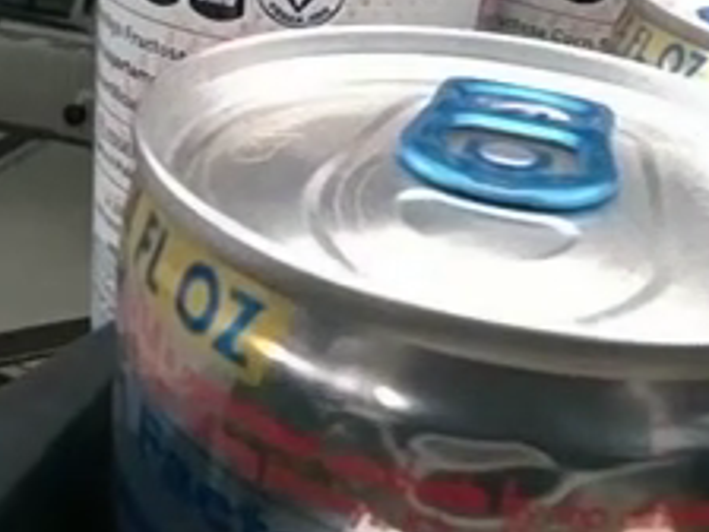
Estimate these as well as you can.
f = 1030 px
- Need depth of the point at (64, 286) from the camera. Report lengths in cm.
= 208.1
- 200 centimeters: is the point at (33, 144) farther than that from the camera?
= yes
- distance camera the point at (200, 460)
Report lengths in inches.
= 2.6
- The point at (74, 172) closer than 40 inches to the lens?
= no
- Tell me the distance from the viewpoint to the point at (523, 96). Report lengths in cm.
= 8.4
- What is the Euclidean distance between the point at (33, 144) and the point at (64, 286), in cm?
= 72.9
